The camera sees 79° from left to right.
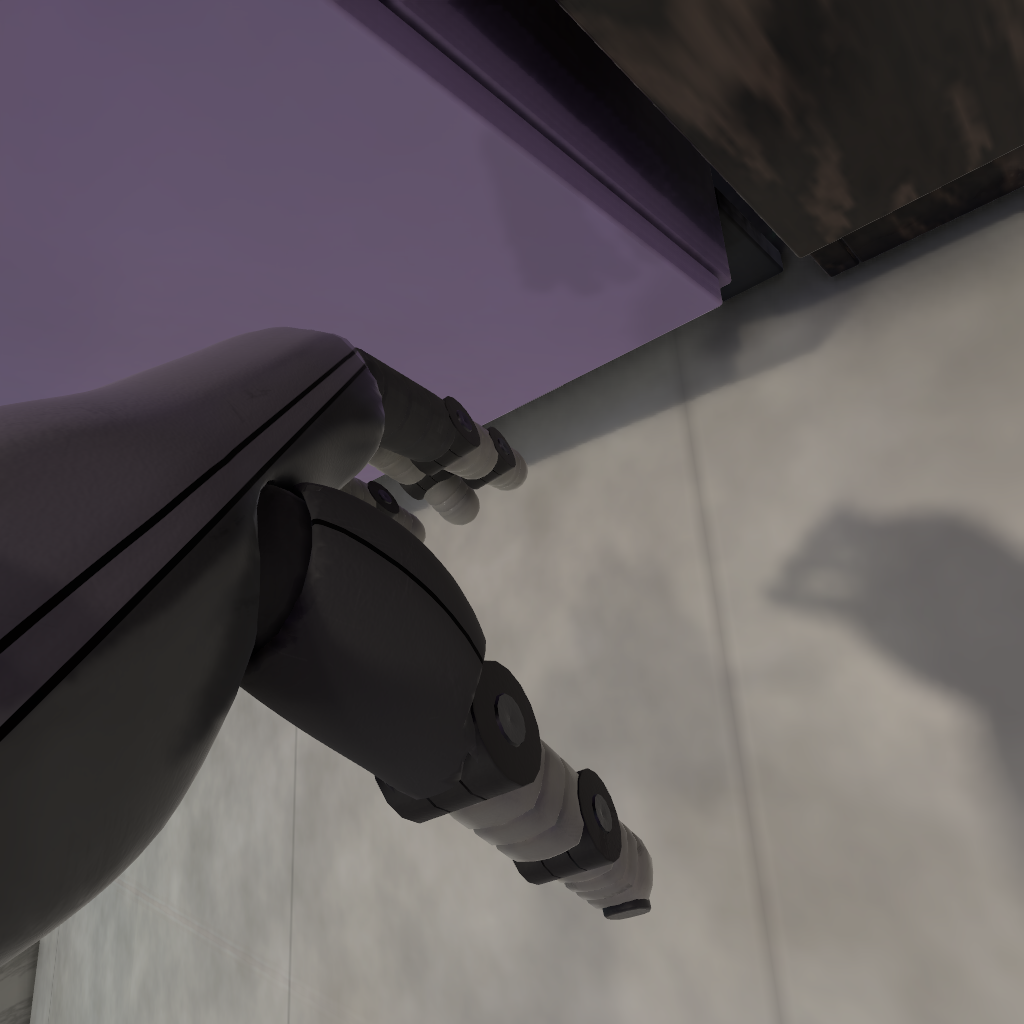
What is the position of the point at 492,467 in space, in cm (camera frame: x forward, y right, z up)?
(18.2, -0.6, 1.3)

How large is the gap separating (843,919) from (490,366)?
0.364m

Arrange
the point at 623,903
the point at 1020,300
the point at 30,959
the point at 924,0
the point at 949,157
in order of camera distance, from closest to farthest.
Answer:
the point at 623,903, the point at 924,0, the point at 949,157, the point at 1020,300, the point at 30,959

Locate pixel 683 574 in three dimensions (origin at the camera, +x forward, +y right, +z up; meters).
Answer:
(0.436, 0.120, -0.044)

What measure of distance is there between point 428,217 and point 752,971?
44.1 centimetres

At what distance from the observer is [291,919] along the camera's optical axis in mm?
742

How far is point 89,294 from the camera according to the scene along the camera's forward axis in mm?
285

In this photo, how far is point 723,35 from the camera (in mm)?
220

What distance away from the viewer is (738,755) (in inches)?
15.35

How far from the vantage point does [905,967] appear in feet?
1.031

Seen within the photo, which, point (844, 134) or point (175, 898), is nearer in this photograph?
point (844, 134)

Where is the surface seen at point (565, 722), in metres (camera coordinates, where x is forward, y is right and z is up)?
(0.491, 0.042, -0.166)

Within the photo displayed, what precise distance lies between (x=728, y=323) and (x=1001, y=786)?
310 millimetres

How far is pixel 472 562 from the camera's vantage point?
1.968 feet

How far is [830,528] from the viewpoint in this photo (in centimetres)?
37.0

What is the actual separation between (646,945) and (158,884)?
101.4 cm

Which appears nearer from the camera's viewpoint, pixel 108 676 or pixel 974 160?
pixel 108 676

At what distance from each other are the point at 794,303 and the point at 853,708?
0.252m

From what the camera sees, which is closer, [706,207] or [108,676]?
[108,676]

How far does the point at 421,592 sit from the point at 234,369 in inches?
1.59

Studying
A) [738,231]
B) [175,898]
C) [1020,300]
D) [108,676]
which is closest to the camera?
[108,676]

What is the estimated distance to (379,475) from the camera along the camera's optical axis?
1.781 feet

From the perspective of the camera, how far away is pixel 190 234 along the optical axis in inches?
9.99
